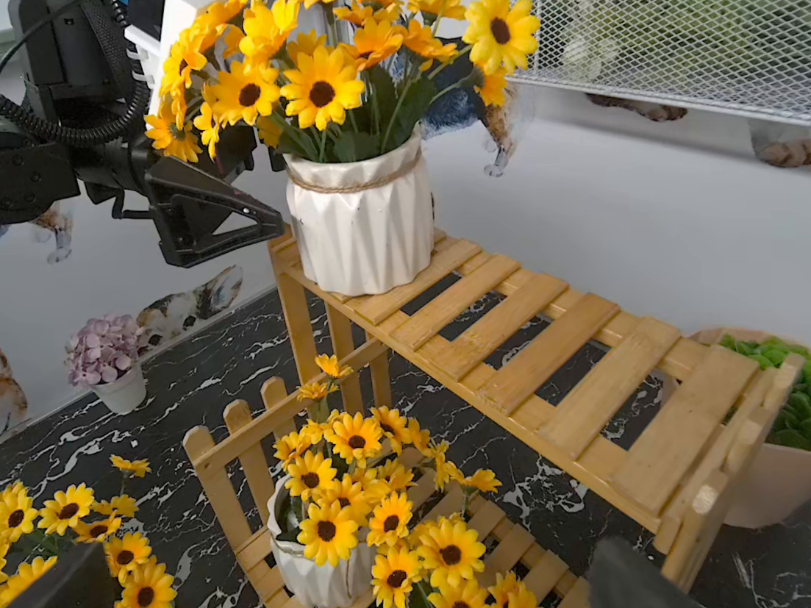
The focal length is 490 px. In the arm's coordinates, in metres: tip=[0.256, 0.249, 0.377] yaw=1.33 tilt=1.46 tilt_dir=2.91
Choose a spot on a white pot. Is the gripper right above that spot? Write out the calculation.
White pot: pixel (364, 231)
Where the gripper would land: below the picture
Gap right in the picture ≈ 0.000 m
Gap up in the picture ≈ 0.205 m
Picture right, in the arm's axes = (cos(yaw), sin(yaw)) = (cos(1.33), sin(1.33)) = (0.238, 0.971)
Picture up, in the arm's axes = (-sin(yaw), cos(yaw)) = (-0.971, 0.238)
Move = gap right × picture right + gap up × picture up = 0.000 × (0.238, 0.971) + 0.205 × (-0.971, 0.238) = (-0.199, 0.049) m
Target = tip + move = (0.256, 0.249) + (-0.199, 0.049) = (0.057, 0.298) m
Distance to move = √((-0.199)² + 0.049²) = 0.205 m
Lined up (within 0.02 m)? 0.205 ≥ 0.02, so no
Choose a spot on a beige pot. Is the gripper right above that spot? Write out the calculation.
Beige pot: pixel (785, 476)
Where the gripper would land: below the picture
Gap right in the picture ≈ 0.301 m
Gap up in the picture ≈ 0.194 m
Picture right, in the arm's axes = (cos(yaw), sin(yaw)) = (cos(1.33), sin(1.33)) = (0.238, 0.971)
Picture up, in the arm's axes = (-sin(yaw), cos(yaw)) = (-0.971, 0.238)
Move = gap right × picture right + gap up × picture up = 0.301 × (0.238, 0.971) + 0.194 × (-0.971, 0.238) = (-0.117, 0.338) m
Target = tip + move = (0.256, 0.249) + (-0.117, 0.338) = (0.139, 0.587) m
Distance to move = √((-0.117)² + 0.338²) = 0.358 m
Lined up (within 0.02 m)? 0.358 ≥ 0.02, so no
